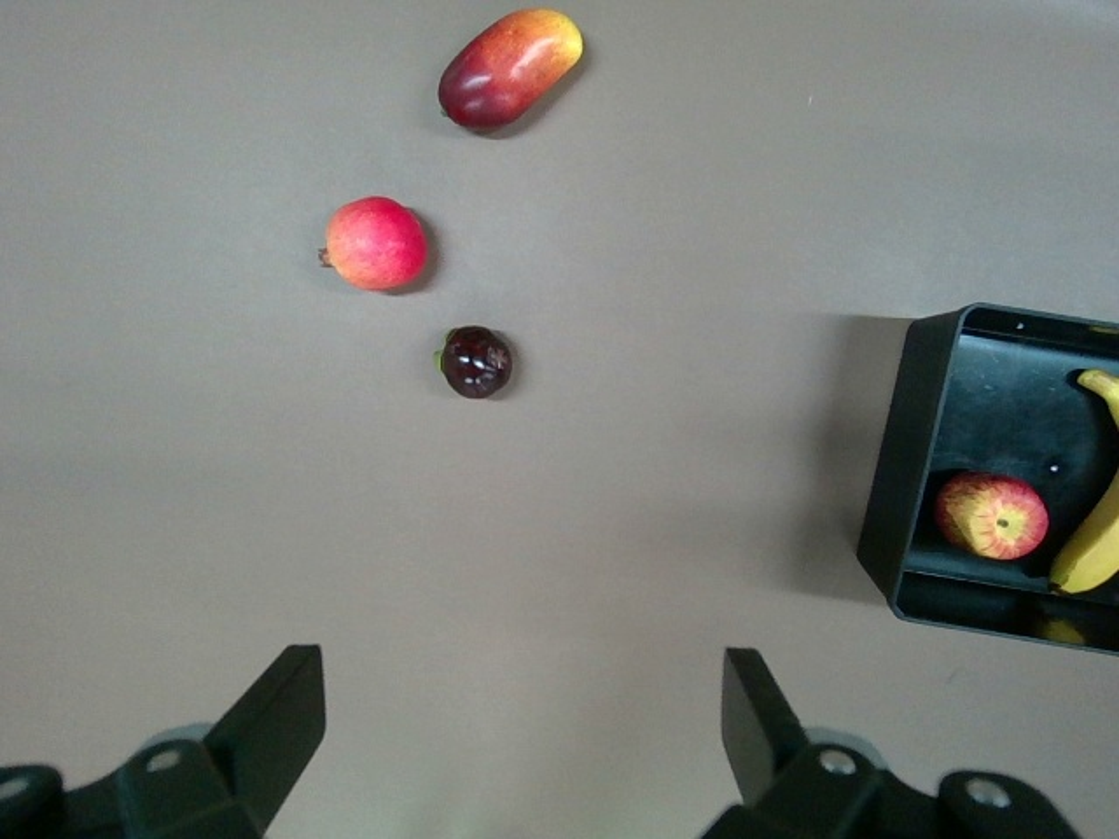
Hey, how wide's the dark fruit located at [476, 359], in inches? No need to be exact. Reply in plain English.
It measures about 2 inches.
What's the z-distance of the box from the camera, in inches? No need to be exact. Reply in plain English.
It's about 23 inches away.
How far off is the box located at [988, 397] from the banana located at [1086, 563], in inches? No need to be exact. Reply in plain English.
It comes to 6 inches.
